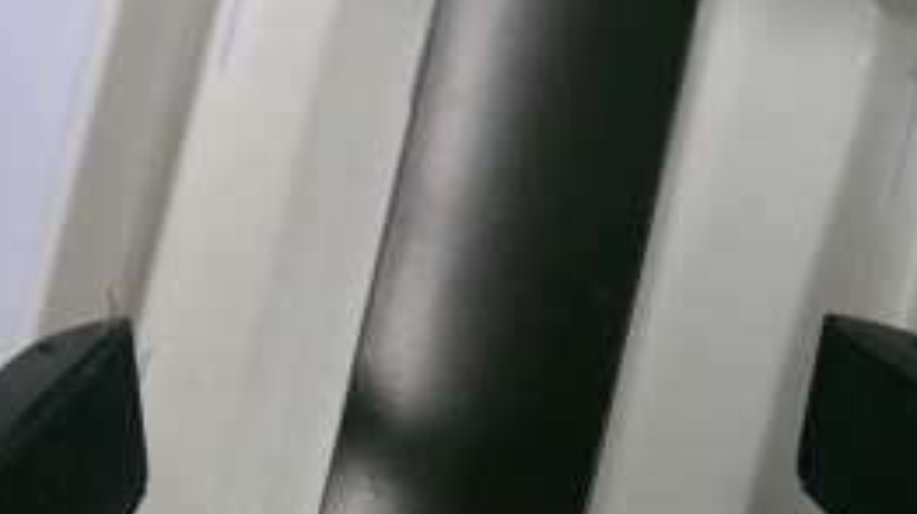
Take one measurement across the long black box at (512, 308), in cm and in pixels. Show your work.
True size ≈ 4.6 cm
Edge pixels: (374, 278), (620, 333)
Size in the image = √((620 − 374)² + (333 − 278)²) = 252 px
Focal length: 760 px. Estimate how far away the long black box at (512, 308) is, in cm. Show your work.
Distance from the camera = focal length × true size ÷ size in the image = 760 × 4.6 ÷ 252 = 13.9 cm
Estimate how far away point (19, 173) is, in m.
0.22
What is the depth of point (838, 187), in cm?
18.4
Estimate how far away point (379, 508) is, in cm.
14.1
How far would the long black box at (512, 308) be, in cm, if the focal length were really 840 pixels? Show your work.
Distance from the camera = focal length × true size ÷ size in the image = 840 × 4.6 ÷ 252 = 15.3 cm
